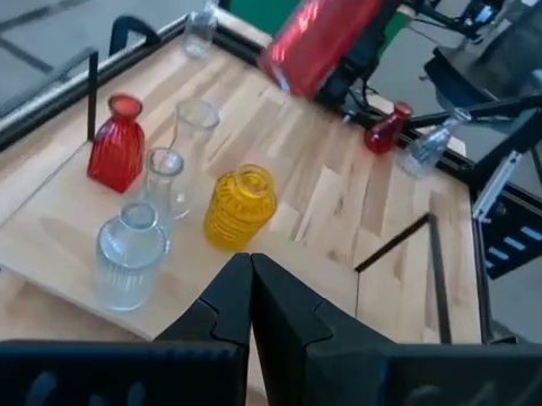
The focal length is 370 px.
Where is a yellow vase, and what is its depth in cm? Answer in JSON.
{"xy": [241, 208], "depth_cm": 38.9}
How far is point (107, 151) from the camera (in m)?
0.417
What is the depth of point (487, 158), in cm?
75.5
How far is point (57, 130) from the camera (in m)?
0.541
